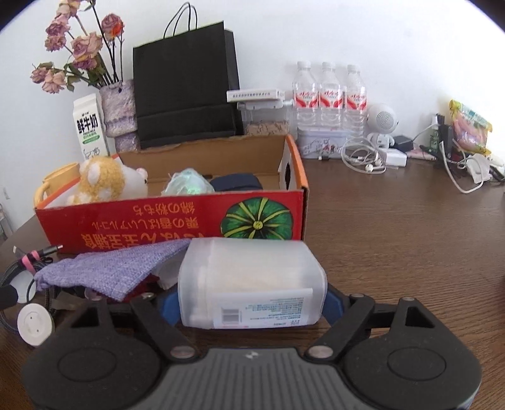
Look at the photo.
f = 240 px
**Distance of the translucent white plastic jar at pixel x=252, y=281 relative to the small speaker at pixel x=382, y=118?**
About 22.1 inches apart.

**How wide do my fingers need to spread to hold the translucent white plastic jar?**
2.9 inches, roughly.

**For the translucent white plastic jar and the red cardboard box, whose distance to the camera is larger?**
It would be the red cardboard box.

